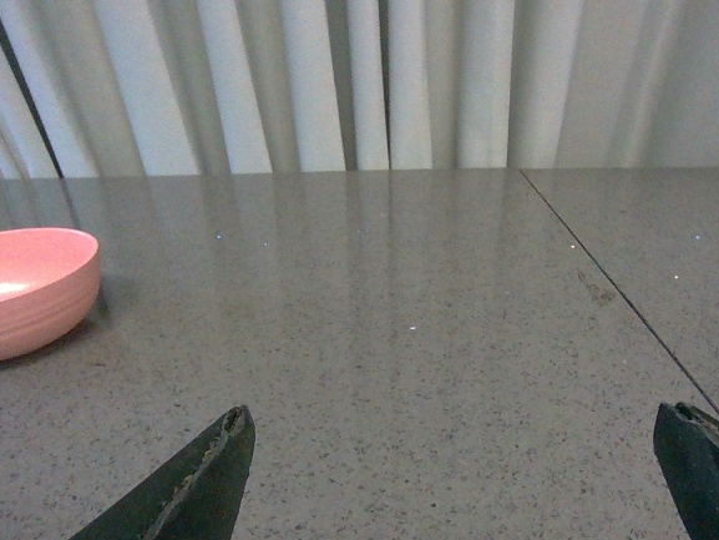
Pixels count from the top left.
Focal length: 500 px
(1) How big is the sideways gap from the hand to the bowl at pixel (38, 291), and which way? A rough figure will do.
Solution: I need to move sideways to line up with the bowl at pixel (38, 291), and the move is 22cm to the left.
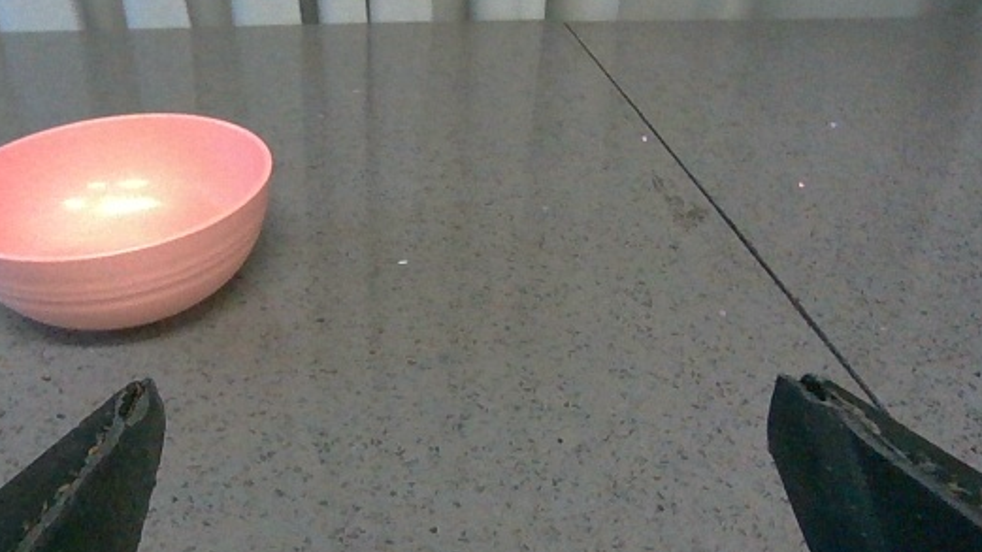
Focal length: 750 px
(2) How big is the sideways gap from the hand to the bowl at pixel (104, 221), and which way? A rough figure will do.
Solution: I need to move sideways to line up with the bowl at pixel (104, 221), and the move is 15cm to the left.
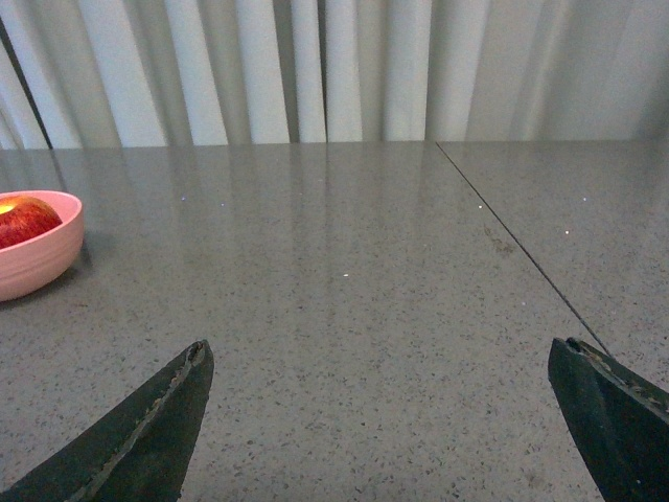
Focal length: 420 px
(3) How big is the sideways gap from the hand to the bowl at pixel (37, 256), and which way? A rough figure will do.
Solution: I need to move sideways to line up with the bowl at pixel (37, 256), and the move is 22cm to the left.
